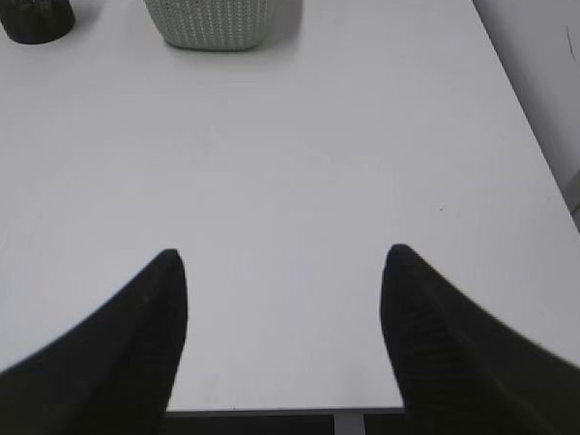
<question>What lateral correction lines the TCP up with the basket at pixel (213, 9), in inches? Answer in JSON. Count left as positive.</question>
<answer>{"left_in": 3}</answer>
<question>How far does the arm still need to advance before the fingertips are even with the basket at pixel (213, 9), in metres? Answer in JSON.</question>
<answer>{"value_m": 0.41}</answer>
